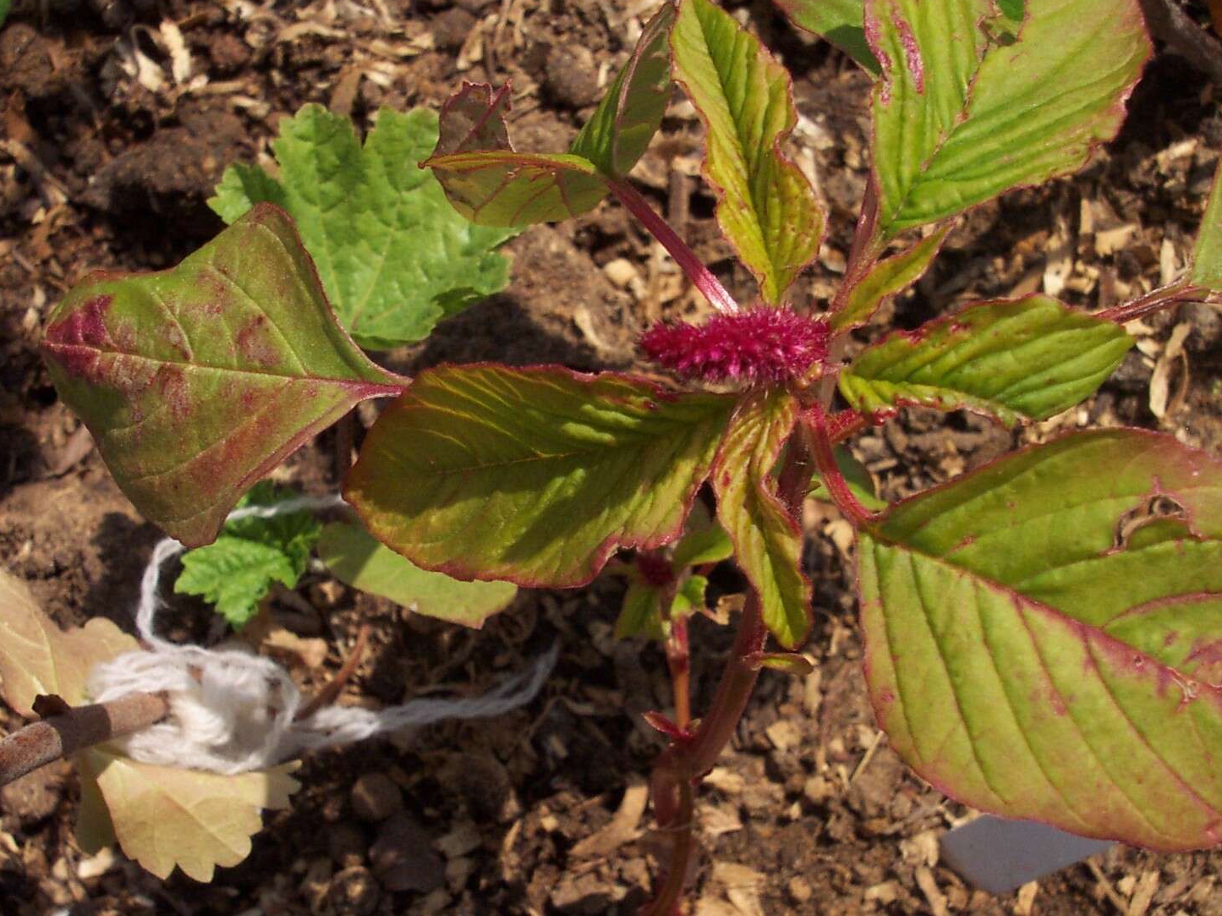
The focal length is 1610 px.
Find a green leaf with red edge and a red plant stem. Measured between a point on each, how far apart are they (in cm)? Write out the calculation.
Green leaf with red edge: at (1137, 656), depth ≈ 24.6 cm
Red plant stem: at (674, 246), depth ≈ 30.7 cm
Difference across the image ≈ 10.2 cm
Depth difference = 30.7 − 24.6 = 6.1 cm
Total distance = √(difference across the image² + depth difference²) = √(10.2² + 6.1²) = 11.9 cm
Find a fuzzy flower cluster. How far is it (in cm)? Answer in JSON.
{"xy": [740, 346], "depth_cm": 26.3}
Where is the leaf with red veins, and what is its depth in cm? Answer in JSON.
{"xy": [534, 470], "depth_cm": 27.9}
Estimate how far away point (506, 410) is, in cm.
26.8
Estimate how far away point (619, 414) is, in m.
0.270
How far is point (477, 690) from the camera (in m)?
0.396
